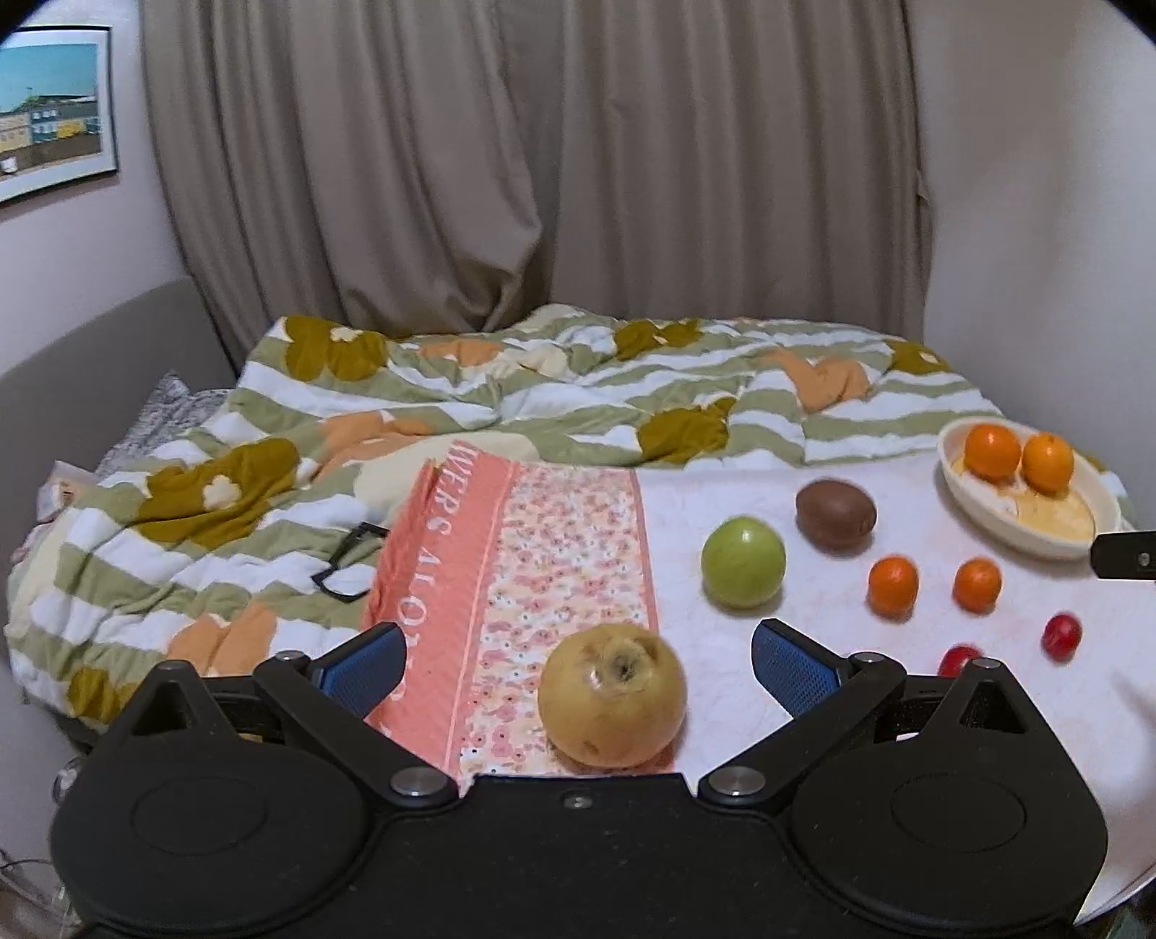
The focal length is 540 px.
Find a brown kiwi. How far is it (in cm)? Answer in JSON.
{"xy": [835, 514], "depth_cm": 33.9}
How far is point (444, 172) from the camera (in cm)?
111.2
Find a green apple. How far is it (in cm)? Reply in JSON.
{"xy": [742, 560], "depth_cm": 30.4}
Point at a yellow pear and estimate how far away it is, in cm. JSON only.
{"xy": [613, 704], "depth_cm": 22.0}
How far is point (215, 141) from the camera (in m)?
0.99
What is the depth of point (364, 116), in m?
1.02
